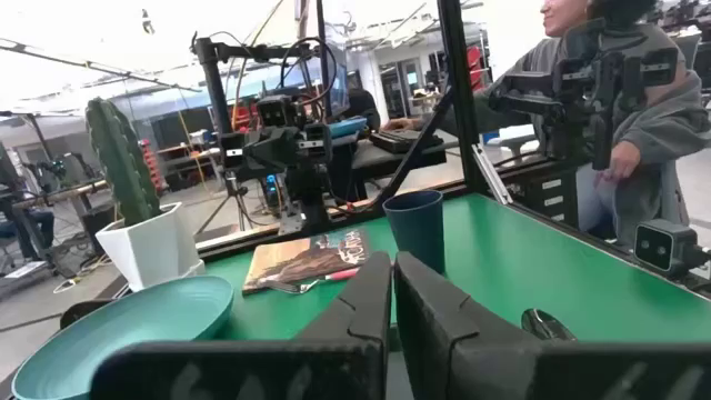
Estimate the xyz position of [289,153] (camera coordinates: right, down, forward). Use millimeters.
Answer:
(-115, -83, 599)

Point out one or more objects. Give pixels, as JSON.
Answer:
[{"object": "person", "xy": [622, 122]}]

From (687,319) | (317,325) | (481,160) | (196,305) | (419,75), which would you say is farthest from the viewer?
(419,75)

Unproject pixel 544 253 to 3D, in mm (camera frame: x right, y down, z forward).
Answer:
(252, 68, 485)

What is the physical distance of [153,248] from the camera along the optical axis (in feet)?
1.98

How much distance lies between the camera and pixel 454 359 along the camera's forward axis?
2.21 inches

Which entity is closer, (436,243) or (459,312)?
(459,312)

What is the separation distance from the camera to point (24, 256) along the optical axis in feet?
11.71

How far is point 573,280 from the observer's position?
0.41 metres

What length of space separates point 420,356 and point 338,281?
0.46 meters

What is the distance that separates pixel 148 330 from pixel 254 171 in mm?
289

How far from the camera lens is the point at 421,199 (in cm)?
52.9

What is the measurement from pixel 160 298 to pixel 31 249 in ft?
13.89

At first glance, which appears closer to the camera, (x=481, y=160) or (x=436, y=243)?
(x=436, y=243)

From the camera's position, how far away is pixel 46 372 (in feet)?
1.42

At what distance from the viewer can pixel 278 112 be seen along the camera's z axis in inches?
23.51

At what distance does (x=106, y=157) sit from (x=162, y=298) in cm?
24.8

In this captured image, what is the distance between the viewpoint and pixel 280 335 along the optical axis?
0.43 m
